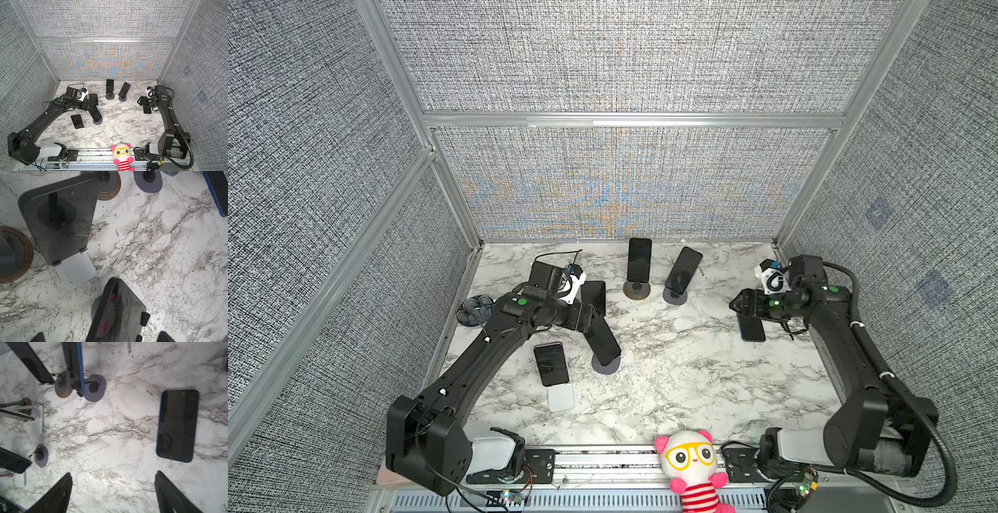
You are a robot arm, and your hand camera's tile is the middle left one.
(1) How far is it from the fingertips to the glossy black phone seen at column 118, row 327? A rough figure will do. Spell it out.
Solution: Five centimetres.
